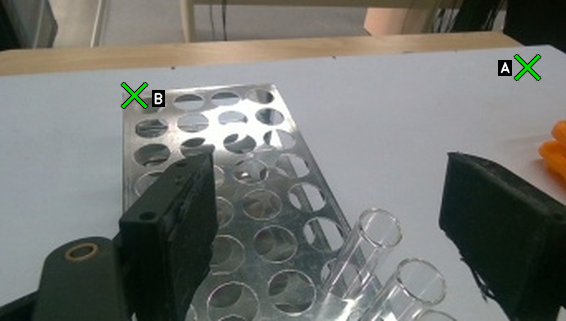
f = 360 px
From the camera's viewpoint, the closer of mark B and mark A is mark B.
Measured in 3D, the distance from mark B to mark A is 21.0 inches.
